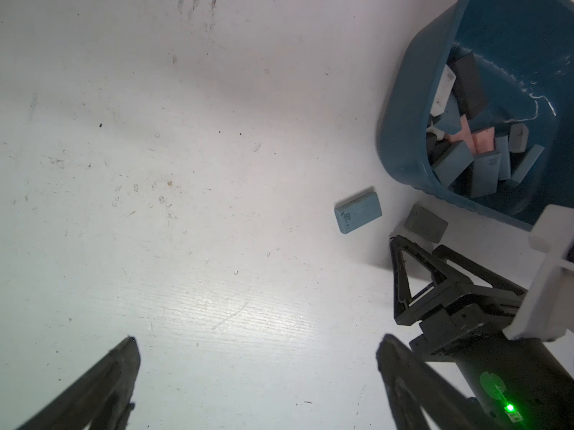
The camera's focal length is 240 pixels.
Operator: How far from the camera would you say the point at (x=233, y=85) is?
(a) 0.202 m
(b) 0.356 m
Robot: (a)
Operator: 0.59 m — is the point at (x=276, y=260) closer than that to the camera?
(a) No
(b) Yes
Robot: (b)
Operator: what depth is the point at (x=392, y=371) at
(a) 0.092 m
(b) 0.198 m
Robot: (a)
Operator: The point at (x=154, y=43) is how far from the camera?
(a) 1.171 m
(b) 0.178 m
(c) 0.625 m
(d) 0.333 m
Robot: (b)
Operator: Depth of the point at (x=253, y=171) from the viewer?
(a) 0.219 m
(b) 0.435 m
Robot: (a)
Operator: What's the distance to the point at (x=63, y=197) from the camera position?
(a) 0.044 m
(b) 0.174 m
(c) 0.347 m
(d) 0.087 m
Robot: (b)
Operator: From the camera, how far is the point at (x=142, y=113)?
(a) 0.183 m
(b) 0.114 m
(c) 0.071 m
Robot: (a)
